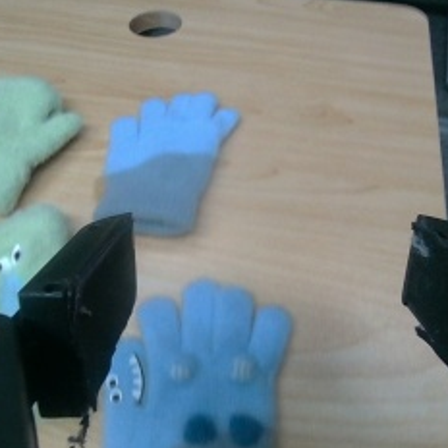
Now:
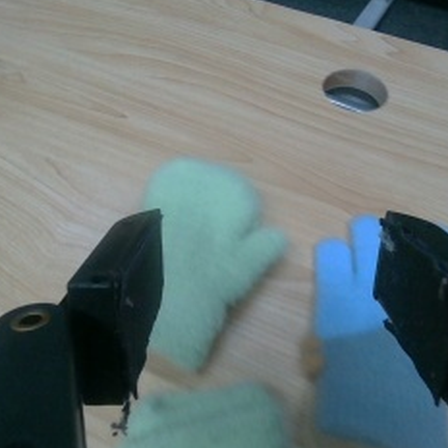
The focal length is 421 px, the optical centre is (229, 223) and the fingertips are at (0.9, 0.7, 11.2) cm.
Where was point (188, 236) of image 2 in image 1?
out of view
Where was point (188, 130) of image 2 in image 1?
[12, 69]
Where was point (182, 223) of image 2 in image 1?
out of view
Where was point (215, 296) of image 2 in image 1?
[16, 157]
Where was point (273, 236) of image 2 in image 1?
[70, 117]
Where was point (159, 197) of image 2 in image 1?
out of view
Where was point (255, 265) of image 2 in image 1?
[53, 137]
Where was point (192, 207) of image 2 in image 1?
[0, 105]
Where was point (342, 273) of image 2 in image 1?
[130, 136]
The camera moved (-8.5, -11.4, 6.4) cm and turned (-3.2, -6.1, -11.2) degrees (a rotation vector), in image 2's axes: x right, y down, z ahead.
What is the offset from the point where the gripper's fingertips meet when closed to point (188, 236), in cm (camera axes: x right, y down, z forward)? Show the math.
Match in image 1: out of view, so can't triangulate
Depth ~ 22.3 cm
Right of the camera = (x - centre x) * depth / focal length = (188 - 229) * 22.3 / 421 = -2.2 cm
Down from the camera = (y - centre y) * depth / focal length = (236 - 223) * 22.3 / 421 = 0.7 cm
Offset = (right, down, depth) - fingertips = (-2.2, 0.7, 22.3) - (0.9, 0.7, 11.2) = (-3.1, 0.0, 11.1) cm
Would the fingertips close on that exact spot? no
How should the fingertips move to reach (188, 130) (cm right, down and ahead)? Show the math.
Match in image 1: (12, 69)
Lens distortion: small
Corrected for the turn = (12, 69) rotated by (3.2, 6.1, 11.2) degrees = (96, 15)
Disparity in y = 15 - 130 = -115 px
Pixels from centre = 15 - 223 = -208 px
Depth = (focal length * move down - pixels from centre * move ahead) / disparity = (421 * (-11.4) - (-208) * 6.4) / (-115) = (-4799.4 - (-1331.2)) / (-115) = -3468.2 / (-115) = 30.2 cm
Right of the camera = (x - centre x) * depth / focal length = (188 - 229) * 30.2 / 421 = -2.9 cm
Down from the camera = (y - centre y) * depth / focal length = (130 - 223) * 30.2 / 421 = -6.7 cm
Offset = (right, down, depth) - fingertips = (-2.9, -6.7, 30.2) - (0.9, 0.7, 11.2) = (-3.8, -7.4, 19.0) cm
Would the fingertips close on that exact spot? no
